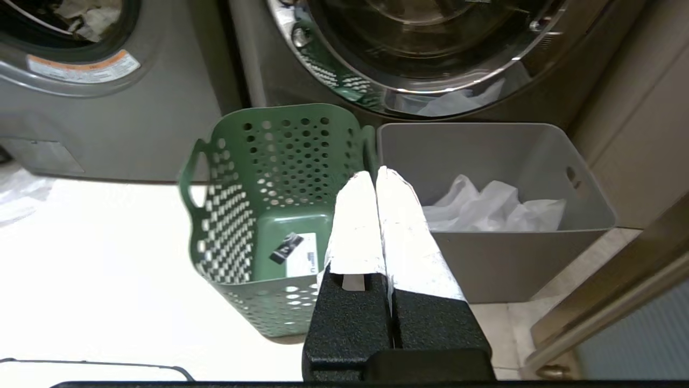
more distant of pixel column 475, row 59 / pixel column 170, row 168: Pixel column 170, row 168
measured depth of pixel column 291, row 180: 83 cm
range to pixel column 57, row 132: 84 cm
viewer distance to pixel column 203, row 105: 77 cm
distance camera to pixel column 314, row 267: 82 cm
